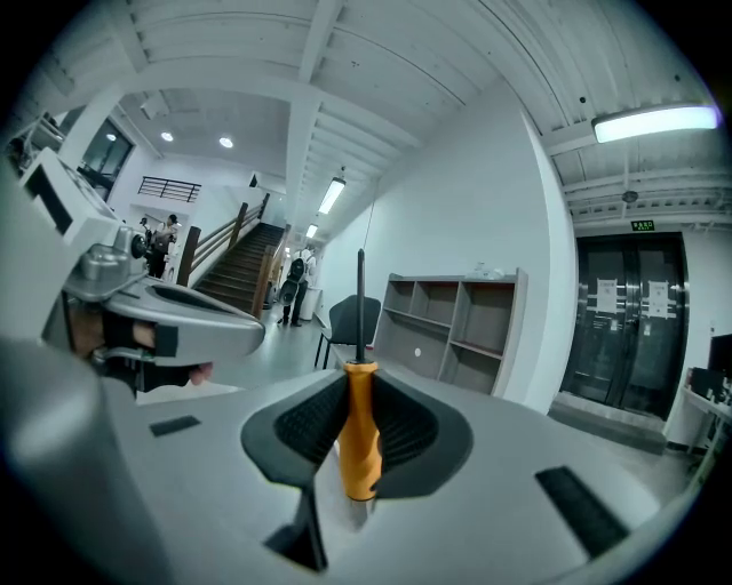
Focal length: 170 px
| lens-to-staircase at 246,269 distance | 330 cm. |
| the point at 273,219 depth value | 533 cm. |
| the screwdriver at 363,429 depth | 10 cm. |
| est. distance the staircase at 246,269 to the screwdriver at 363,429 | 413 cm. |
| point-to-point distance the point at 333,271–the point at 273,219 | 384 cm. |
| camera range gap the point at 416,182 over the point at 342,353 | 34 cm. |
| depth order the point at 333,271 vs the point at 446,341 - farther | The point at 333,271. |
